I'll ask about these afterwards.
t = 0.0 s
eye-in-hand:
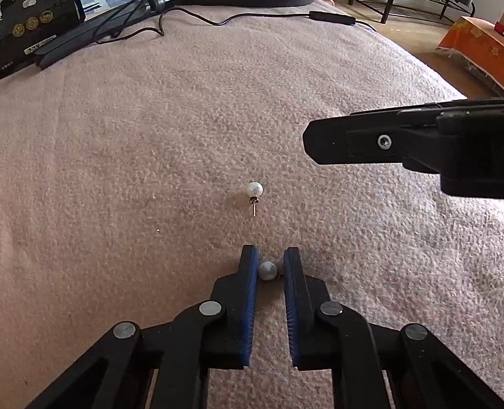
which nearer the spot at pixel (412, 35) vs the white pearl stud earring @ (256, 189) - the white pearl stud earring @ (256, 189)
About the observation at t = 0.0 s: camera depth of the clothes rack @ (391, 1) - 1137 mm
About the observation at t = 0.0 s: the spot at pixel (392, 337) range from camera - 69 mm
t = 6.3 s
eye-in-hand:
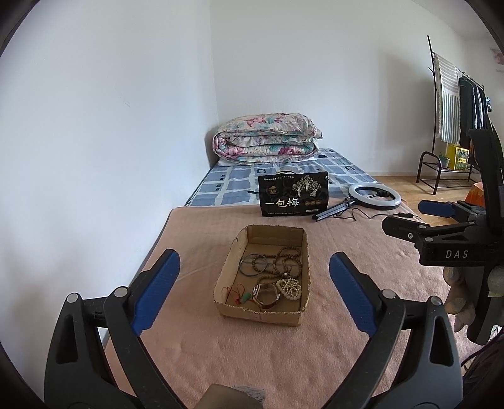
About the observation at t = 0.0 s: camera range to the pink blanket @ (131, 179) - 146 mm
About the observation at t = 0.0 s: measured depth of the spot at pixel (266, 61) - 227 mm
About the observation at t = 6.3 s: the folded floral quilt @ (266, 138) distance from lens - 1237 mm
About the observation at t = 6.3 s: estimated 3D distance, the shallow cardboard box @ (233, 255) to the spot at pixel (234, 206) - 354 mm
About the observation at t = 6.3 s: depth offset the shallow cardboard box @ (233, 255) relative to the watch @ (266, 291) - 61 mm
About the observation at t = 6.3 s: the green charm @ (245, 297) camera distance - 369 mm
